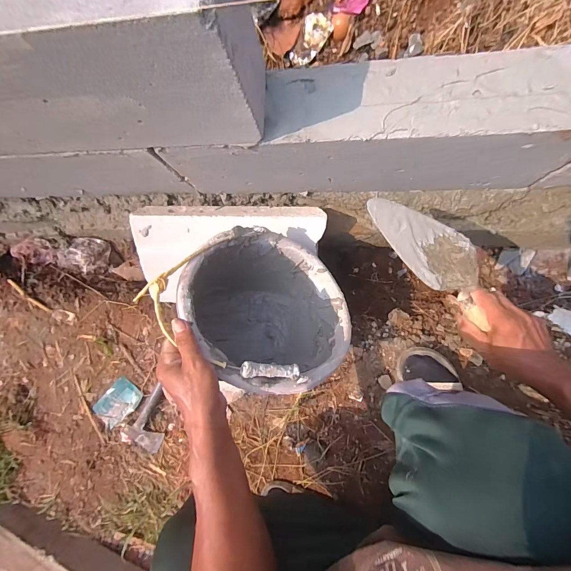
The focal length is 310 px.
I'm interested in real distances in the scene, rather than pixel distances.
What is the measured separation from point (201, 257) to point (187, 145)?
16.1 cm

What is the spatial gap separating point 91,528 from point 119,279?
0.620 m

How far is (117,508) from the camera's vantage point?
71.2cm

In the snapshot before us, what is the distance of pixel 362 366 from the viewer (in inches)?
24.46

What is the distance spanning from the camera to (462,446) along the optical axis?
22.7 centimetres

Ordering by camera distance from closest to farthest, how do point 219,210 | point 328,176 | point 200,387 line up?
point 200,387 < point 328,176 < point 219,210

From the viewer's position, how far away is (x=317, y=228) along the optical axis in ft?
1.896

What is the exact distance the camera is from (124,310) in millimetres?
735

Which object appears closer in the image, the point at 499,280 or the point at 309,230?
the point at 309,230

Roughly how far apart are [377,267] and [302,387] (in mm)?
468

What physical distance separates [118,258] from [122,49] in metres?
0.715

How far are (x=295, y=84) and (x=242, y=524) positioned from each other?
1.745ft

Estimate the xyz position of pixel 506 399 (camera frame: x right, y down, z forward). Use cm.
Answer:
(40.3, 21.1, 57.3)

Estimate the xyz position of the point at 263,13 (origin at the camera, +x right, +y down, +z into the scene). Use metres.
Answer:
(-0.038, -0.444, 0.547)

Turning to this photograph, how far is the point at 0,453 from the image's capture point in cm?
77.9

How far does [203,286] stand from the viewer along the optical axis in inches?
23.45

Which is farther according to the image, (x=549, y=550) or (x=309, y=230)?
(x=309, y=230)

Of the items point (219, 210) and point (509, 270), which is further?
point (509, 270)

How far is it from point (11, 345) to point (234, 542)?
815mm

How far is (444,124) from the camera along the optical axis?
40.8 centimetres

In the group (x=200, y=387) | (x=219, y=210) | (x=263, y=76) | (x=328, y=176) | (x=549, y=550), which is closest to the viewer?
(x=549, y=550)

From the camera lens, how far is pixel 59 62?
0.980 ft

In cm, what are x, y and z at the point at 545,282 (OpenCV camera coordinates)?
(57.0, -0.3, 70.8)
